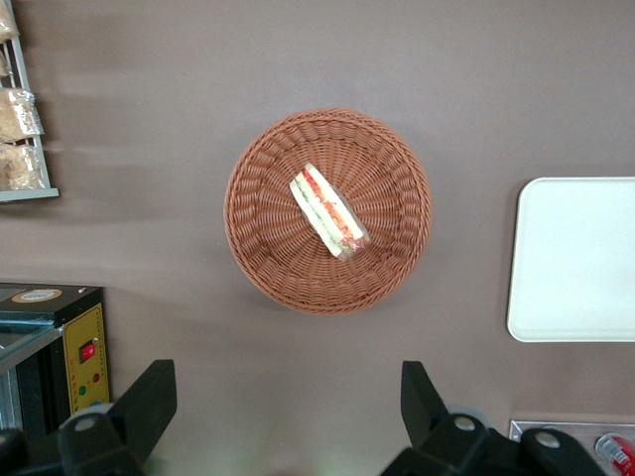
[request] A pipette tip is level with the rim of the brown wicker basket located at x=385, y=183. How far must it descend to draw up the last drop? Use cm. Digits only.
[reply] 4.4
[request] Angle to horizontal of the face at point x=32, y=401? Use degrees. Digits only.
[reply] 3
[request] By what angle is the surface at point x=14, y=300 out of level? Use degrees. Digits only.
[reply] 88
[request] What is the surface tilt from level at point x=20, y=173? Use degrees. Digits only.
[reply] 14
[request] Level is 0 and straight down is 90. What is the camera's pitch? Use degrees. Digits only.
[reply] 80
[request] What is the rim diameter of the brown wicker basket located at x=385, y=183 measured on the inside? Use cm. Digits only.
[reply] 27.5
